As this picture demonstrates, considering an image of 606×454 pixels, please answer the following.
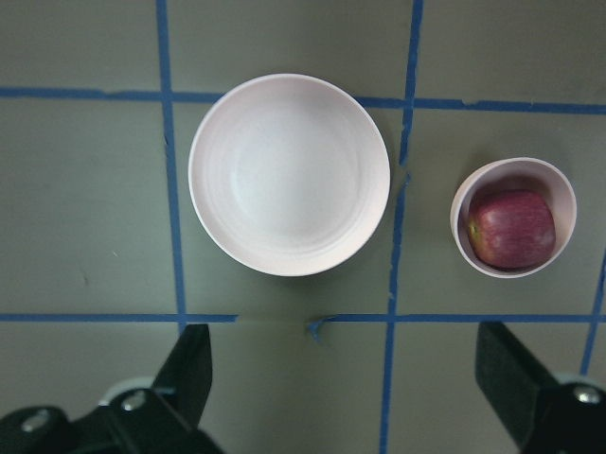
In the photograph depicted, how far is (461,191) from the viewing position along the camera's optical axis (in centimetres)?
44.4

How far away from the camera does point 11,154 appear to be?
442 mm

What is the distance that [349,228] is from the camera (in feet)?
1.53

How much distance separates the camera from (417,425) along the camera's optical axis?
552mm

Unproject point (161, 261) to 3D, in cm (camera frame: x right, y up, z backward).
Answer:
(-16.2, -3.9, -48.0)

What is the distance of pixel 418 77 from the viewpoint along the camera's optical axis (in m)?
0.43

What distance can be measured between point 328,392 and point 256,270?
0.18 meters

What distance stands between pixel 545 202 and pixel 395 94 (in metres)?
0.18

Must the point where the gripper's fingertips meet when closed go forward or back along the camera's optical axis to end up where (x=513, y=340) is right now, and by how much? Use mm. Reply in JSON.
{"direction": "back", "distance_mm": 32}

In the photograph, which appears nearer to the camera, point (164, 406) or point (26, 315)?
point (164, 406)

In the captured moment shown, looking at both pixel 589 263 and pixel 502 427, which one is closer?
pixel 589 263

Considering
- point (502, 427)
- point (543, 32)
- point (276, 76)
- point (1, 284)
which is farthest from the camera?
point (502, 427)

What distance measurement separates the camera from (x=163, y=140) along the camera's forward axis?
0.44 meters

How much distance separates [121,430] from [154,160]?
39.4cm

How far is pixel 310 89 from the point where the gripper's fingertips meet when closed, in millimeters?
305

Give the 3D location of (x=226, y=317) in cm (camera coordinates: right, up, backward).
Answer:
(-9.5, -10.4, -50.1)

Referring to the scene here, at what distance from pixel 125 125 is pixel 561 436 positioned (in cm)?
44.6

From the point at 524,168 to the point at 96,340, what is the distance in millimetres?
497

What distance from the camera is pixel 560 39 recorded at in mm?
430

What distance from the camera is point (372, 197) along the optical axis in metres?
0.45

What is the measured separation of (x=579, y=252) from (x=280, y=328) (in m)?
0.35

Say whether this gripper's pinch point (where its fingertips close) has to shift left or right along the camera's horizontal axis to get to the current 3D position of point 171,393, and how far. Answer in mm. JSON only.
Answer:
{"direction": "left", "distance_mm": 46}

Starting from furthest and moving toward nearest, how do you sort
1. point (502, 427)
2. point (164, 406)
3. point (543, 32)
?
point (502, 427) → point (543, 32) → point (164, 406)

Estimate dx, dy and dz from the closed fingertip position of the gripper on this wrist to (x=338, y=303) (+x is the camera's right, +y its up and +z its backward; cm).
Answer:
(2.0, -4.9, -34.2)

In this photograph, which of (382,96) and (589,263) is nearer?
(382,96)

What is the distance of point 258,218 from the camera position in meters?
0.46

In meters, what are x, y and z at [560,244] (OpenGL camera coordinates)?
(0.247, -0.019, -0.439)
